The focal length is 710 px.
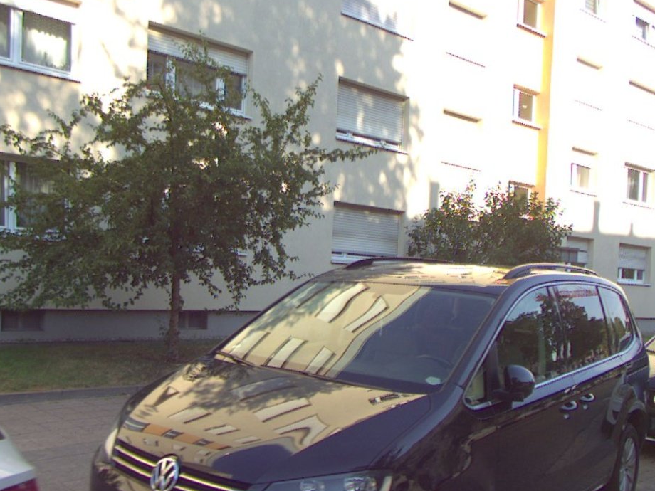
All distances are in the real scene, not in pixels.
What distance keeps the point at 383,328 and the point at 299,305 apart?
0.89 m

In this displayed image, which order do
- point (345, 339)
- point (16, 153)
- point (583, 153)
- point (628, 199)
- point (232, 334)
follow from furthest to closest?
point (628, 199) → point (583, 153) → point (16, 153) → point (345, 339) → point (232, 334)

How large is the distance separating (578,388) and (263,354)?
1845 millimetres

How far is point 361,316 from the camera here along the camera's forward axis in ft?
16.7

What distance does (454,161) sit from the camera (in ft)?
64.0

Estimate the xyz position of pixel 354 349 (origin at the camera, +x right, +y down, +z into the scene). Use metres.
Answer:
(0.19, 0.73, 5.18)

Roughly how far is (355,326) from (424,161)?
45.8 feet

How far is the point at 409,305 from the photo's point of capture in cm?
501

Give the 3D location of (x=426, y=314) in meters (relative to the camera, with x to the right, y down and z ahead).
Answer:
(0.79, 0.56, 5.92)

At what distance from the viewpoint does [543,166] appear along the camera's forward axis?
22847 mm

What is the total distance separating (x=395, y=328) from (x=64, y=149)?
7085 millimetres

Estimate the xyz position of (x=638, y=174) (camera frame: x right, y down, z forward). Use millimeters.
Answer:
(11947, -2541, 29355)

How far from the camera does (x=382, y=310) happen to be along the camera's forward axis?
4.37m

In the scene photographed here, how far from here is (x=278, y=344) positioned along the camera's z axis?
14.4 feet

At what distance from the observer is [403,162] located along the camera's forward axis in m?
18.2

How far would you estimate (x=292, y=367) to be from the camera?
3599 mm

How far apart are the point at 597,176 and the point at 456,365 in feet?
76.3

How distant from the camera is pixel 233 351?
4071 mm

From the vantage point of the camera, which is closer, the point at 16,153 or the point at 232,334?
the point at 232,334

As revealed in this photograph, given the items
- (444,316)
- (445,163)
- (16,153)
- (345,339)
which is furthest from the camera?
(445,163)

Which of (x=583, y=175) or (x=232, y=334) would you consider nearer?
(x=232, y=334)

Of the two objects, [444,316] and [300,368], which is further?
[444,316]

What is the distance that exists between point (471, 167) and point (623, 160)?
8.39 meters
